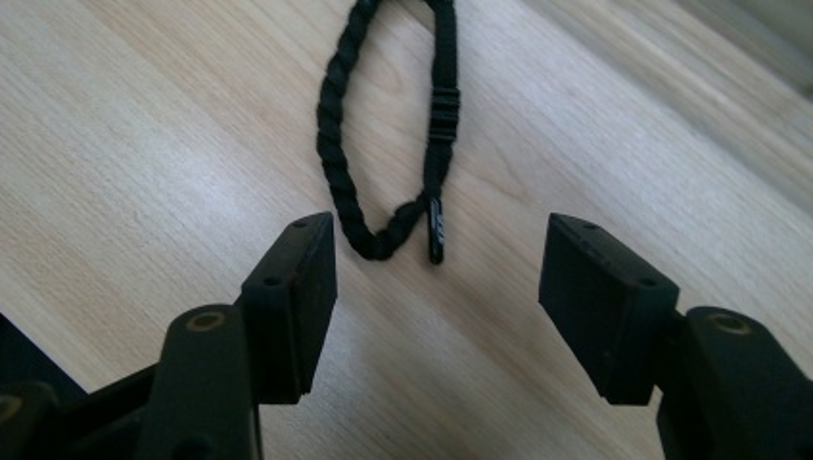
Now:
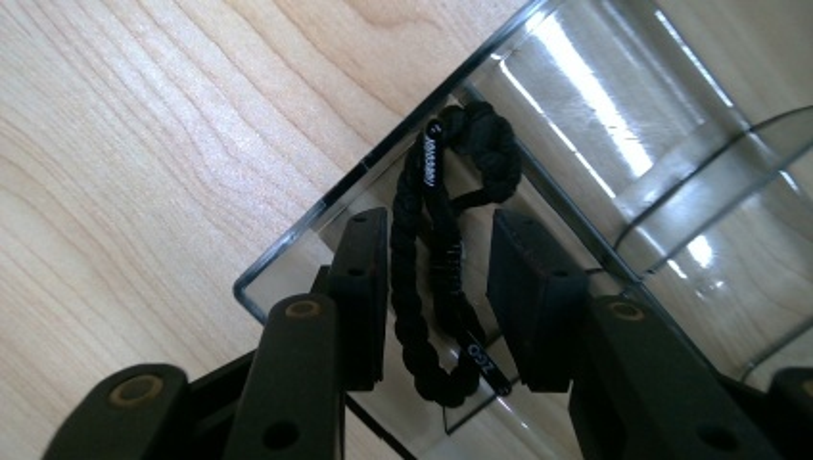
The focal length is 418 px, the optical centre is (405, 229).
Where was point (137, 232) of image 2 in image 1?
out of view
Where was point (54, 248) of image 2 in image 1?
out of view
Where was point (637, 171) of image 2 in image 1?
out of view
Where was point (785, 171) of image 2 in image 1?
out of view
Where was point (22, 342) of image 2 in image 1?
[186, 29]
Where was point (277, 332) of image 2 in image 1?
on the gripper
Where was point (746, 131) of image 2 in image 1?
out of view
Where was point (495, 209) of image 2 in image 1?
on the gripper
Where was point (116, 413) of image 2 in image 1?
on the gripper
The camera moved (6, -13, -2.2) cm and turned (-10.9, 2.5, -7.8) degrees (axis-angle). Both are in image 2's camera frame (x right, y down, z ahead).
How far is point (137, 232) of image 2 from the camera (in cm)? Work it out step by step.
Match in image 1: out of view, so can't triangulate
Depth ≈ 12.5 cm
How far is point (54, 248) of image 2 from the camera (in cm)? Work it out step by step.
Match in image 1: out of view, so can't triangulate
Depth ≈ 12.7 cm
